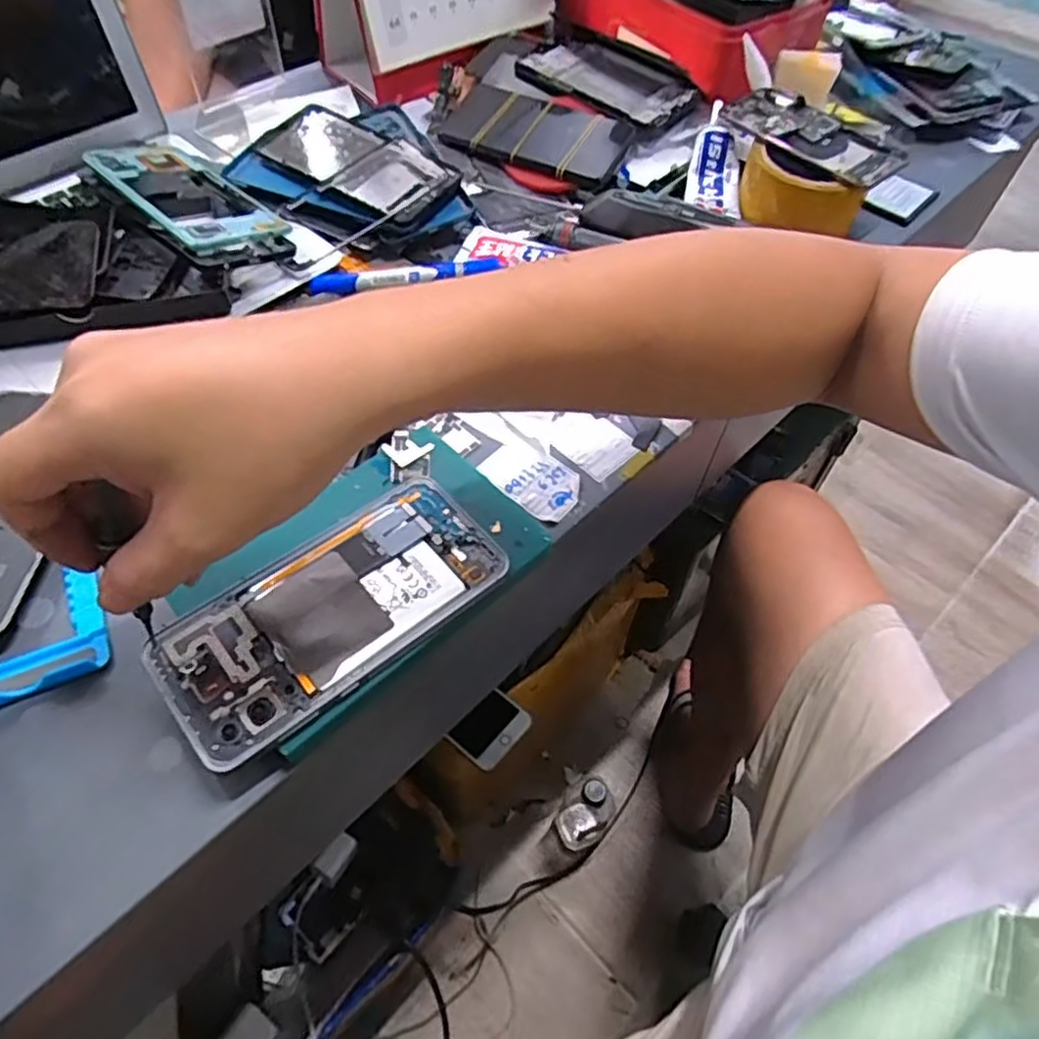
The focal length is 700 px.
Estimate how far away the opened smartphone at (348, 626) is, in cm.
33.4
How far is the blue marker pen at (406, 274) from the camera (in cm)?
48.4
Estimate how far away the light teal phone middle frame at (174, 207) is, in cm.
50.7
